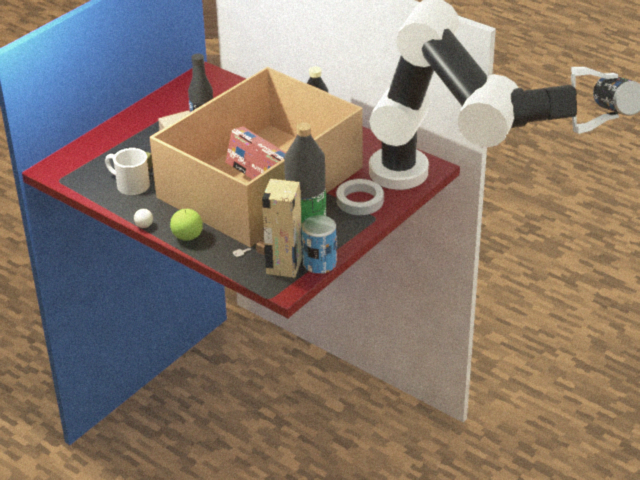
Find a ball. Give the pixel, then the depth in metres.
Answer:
(143, 218), 3.039 metres

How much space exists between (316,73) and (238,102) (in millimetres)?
203

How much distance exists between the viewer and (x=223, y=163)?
3261 millimetres

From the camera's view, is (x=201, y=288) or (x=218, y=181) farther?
(x=201, y=288)

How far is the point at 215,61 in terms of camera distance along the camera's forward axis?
4599 mm

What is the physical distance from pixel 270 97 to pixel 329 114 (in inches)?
7.62

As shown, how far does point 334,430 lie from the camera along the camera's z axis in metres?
3.86

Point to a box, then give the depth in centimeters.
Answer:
(251,153), 311.9 centimeters

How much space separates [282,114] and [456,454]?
1.12 m

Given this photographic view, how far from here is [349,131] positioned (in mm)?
3134

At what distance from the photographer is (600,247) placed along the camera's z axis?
4500 millimetres

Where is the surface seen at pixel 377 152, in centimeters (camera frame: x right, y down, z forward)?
(13.8, -21.1, 323.1)

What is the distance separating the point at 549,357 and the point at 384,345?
1.759ft

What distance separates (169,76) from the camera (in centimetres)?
356.0

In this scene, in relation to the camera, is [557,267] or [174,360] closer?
[174,360]

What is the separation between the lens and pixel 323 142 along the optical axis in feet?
10.06

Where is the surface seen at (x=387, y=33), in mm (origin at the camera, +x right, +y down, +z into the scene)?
(166, -506, 3291)

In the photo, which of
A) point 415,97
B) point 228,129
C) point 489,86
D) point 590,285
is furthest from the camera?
point 590,285

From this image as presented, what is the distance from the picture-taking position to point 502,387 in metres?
3.98
